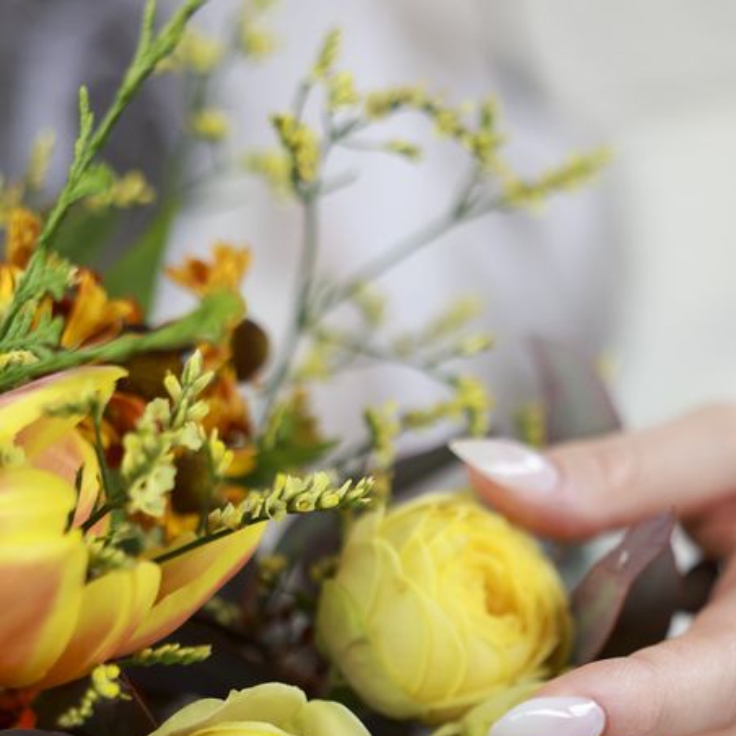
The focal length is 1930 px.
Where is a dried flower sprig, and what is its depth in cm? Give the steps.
Position in the image: (165, 438)
Edge pixels: (132, 512), (201, 354)
Size in pixels = √((201 − 132)² + (512 − 354)²) = 172 px
Real size ≈ 2.4 cm
Distance from the camera = focal length × real size / size in pixels = 1930 × 2.4 / 172 = 26.9 cm
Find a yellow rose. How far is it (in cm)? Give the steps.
Position in the image: (442, 609)
Edge pixels: (318, 619), (565, 600)
Size in pixels = √((565 − 318)² + (619 − 600)²) = 248 px
Real size ≈ 4.2 cm
Distance from the camera = focal length × real size / size in pixels = 1930 × 4.2 / 248 = 32.7 cm
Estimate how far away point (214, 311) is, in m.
0.272
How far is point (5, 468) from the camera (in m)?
0.269
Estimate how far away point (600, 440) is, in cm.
40.5
